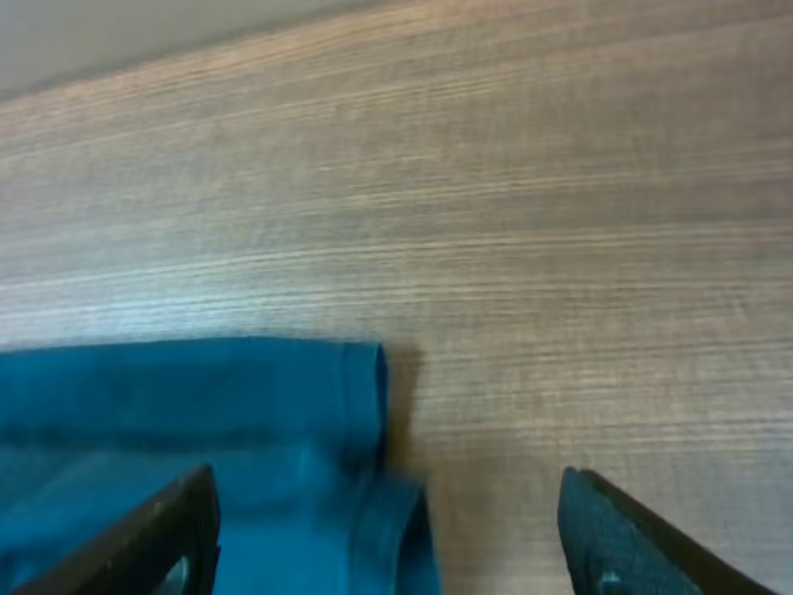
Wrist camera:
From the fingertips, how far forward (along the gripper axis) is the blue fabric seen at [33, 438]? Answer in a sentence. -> The remaining forward travel before the fingers are even with the blue fabric seen at [33, 438] is 9.0 centimetres.
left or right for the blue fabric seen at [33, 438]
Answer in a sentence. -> In this image, the blue fabric seen at [33, 438] sits on the gripper's left.
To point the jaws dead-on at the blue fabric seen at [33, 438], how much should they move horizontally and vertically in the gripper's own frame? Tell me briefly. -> You'd move 14.2 centimetres left and 6.4 centimetres down.
